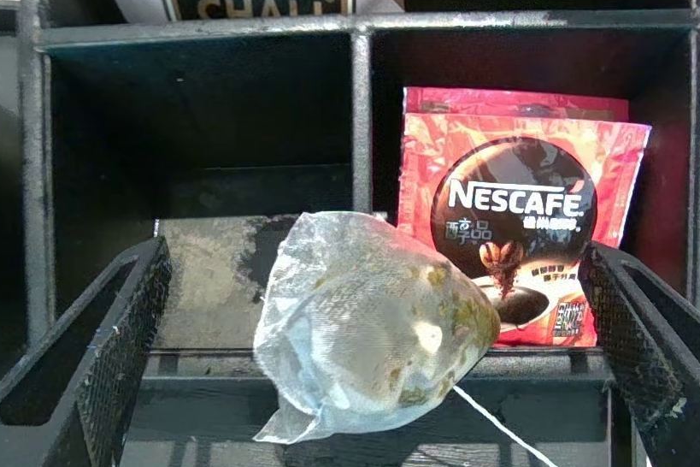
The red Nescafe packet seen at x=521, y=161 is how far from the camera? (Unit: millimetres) 154
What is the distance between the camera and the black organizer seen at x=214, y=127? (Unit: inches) 6.8
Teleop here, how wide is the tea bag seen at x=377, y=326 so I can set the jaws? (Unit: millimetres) 54
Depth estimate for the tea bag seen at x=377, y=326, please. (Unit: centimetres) 10.5
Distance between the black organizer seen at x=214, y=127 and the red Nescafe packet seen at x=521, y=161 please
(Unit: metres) 0.092
